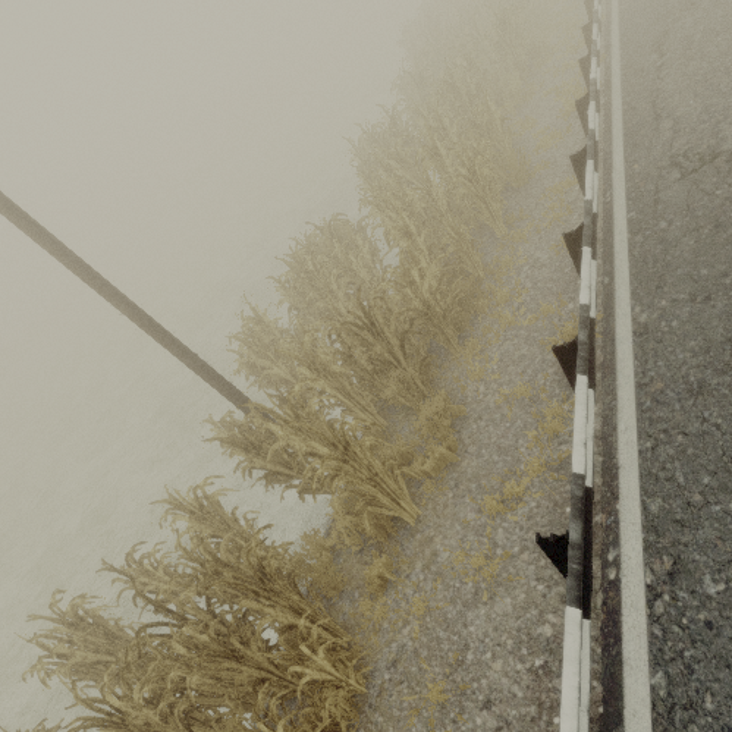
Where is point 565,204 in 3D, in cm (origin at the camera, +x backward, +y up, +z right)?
(-831, 272, 340)

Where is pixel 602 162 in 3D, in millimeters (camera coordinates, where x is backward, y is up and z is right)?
(-8463, 3487, 4068)

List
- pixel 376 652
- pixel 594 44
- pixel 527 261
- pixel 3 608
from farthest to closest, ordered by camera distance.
pixel 3 608 → pixel 594 44 → pixel 527 261 → pixel 376 652

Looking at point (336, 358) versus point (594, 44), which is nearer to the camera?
point (336, 358)

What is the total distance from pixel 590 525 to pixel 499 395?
255 cm

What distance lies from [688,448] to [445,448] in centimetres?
249

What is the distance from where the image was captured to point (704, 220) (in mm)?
5847

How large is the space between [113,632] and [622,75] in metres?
13.7

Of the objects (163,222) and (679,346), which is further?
(163,222)

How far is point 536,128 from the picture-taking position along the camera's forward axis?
11257 mm

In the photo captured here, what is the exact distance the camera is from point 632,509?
4.03 metres

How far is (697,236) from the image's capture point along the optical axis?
574 cm

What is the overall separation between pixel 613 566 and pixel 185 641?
4334mm

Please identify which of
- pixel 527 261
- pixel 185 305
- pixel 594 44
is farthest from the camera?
pixel 185 305

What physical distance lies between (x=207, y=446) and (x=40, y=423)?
20866 mm

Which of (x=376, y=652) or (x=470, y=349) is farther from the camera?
(x=470, y=349)

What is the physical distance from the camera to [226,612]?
573cm

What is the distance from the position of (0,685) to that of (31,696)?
5.56 feet

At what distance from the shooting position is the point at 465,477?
5493mm

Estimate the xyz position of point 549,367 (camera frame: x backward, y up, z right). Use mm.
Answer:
(-5941, -38, 2290)

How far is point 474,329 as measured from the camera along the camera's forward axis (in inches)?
291

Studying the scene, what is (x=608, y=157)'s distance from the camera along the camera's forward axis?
8331 millimetres
